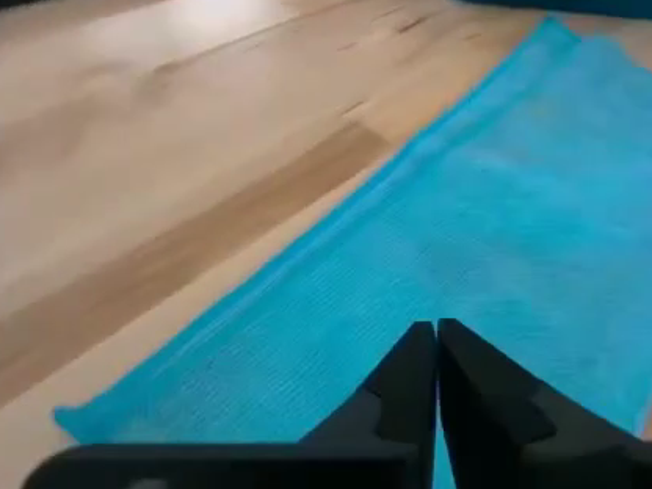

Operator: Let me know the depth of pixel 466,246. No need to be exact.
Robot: 23 centimeters
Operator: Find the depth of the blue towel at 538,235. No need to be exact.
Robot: 23 centimeters
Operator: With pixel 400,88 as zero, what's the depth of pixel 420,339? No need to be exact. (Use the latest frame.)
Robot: -21 centimeters
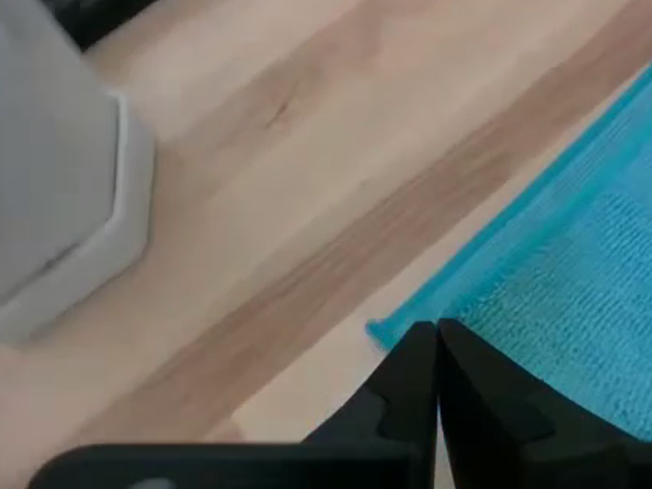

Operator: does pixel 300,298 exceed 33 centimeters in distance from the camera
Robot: No
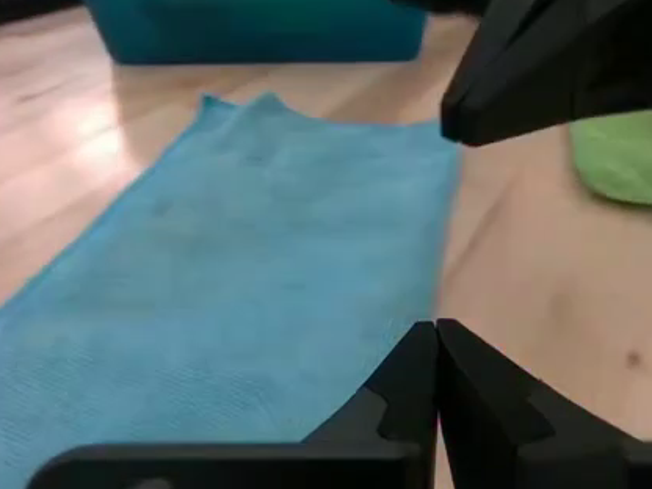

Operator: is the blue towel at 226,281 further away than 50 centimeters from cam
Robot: No
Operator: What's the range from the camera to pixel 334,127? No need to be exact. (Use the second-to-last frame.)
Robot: 23 centimeters
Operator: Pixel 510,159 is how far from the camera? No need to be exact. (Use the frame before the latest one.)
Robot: 20 centimeters
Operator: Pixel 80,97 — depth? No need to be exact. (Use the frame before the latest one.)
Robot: 21 centimeters
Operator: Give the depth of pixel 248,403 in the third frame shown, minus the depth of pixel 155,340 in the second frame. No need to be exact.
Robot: -5 centimeters
